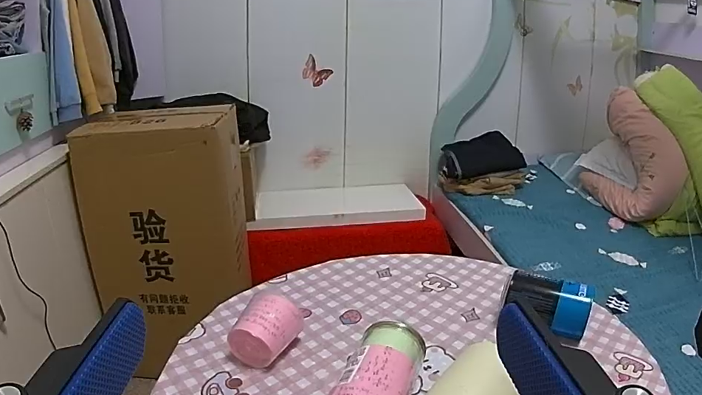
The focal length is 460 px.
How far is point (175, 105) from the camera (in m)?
1.723
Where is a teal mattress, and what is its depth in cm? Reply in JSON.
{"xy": [548, 228], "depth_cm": 140.3}
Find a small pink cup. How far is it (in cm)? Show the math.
Position in the image: (269, 325)
Edges: (242, 312), (285, 347)
Apparent size = sqrt((285 - 242)**2 + (347 - 312)**2) = 55 px
Actual size ~ 6.0 cm
Distance = focal length * actual size / apparent size = 460 * 6.0 / 55 = 50.2 cm
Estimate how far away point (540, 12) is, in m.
1.791
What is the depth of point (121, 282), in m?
1.238
